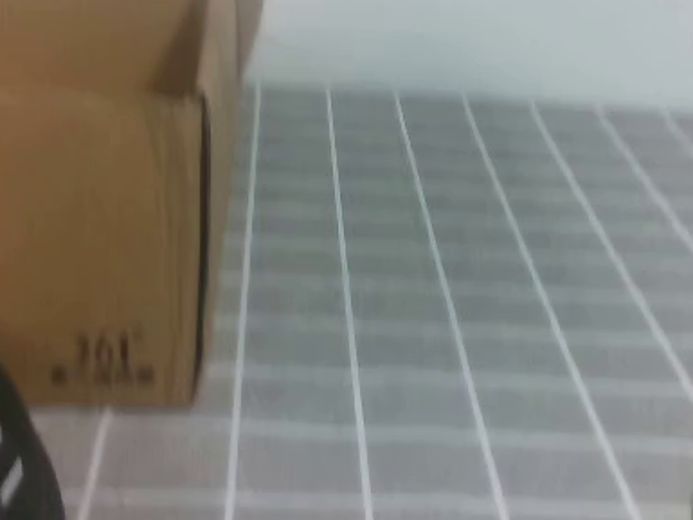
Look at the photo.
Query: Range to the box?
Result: 36.0 cm.
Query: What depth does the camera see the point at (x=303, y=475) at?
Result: 38.8 cm.
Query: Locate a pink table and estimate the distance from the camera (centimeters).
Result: I don't see a pink table.
